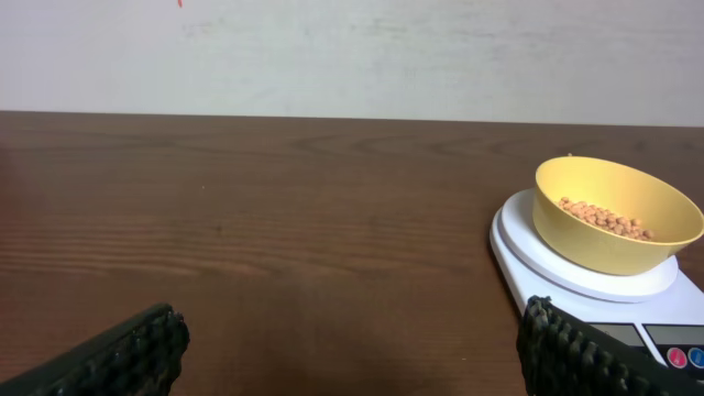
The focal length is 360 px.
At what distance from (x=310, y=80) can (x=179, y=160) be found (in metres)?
0.232

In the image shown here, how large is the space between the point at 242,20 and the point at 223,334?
0.441 metres

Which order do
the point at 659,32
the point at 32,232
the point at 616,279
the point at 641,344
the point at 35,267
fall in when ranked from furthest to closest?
the point at 659,32 → the point at 32,232 → the point at 35,267 → the point at 616,279 → the point at 641,344

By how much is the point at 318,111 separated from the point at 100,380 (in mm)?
558

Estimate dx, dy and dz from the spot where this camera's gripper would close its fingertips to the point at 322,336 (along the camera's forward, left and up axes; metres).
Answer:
(0.168, 0.023, -0.068)

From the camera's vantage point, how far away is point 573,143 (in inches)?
22.22

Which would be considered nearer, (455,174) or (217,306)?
(217,306)

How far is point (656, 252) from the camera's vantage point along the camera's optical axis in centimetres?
24.6

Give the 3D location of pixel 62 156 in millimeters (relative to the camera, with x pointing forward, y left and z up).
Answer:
(456, 378, 54)

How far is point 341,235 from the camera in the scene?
1.167ft

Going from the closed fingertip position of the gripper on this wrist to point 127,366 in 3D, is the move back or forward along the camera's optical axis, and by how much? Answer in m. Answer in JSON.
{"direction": "back", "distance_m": 0.022}

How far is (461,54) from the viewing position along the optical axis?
55.5 cm

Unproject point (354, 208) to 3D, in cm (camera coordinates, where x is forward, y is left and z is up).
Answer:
(39.5, 0.0, -1.1)

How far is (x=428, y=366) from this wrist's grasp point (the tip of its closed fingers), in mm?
181

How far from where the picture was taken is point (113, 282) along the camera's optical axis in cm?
29.3

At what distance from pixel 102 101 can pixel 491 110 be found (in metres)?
0.637

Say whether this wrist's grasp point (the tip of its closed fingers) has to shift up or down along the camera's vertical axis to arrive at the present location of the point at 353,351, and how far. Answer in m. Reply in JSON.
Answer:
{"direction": "down", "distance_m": 0.075}

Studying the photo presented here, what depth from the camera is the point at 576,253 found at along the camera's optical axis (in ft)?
0.893

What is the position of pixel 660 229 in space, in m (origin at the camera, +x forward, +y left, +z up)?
(0.294, -0.254, -0.026)

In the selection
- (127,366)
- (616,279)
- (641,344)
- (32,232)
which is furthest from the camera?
(32,232)

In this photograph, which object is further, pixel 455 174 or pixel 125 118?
pixel 125 118

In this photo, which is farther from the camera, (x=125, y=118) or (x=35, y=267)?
(x=125, y=118)

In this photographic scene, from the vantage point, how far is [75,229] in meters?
0.344

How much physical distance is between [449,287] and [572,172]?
164 millimetres

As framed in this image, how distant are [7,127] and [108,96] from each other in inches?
5.39

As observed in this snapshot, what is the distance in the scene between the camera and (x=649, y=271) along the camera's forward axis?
277 mm

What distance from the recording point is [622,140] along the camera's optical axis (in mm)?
586
